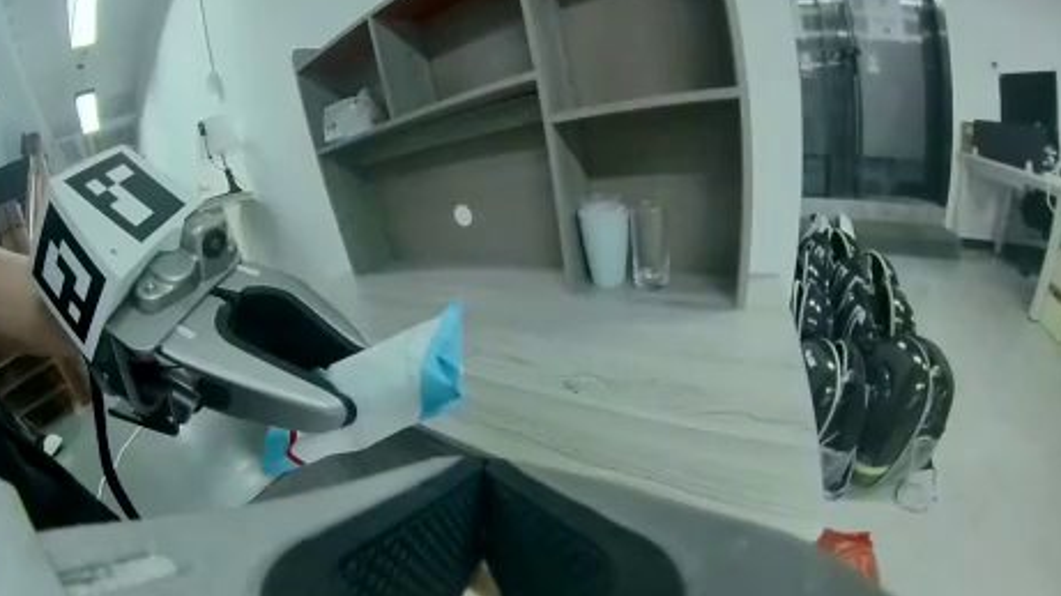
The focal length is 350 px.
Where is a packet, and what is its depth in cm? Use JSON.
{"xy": [392, 367], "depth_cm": 16.4}
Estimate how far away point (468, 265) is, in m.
0.815
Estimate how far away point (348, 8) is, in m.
0.708
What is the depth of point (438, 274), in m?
0.797
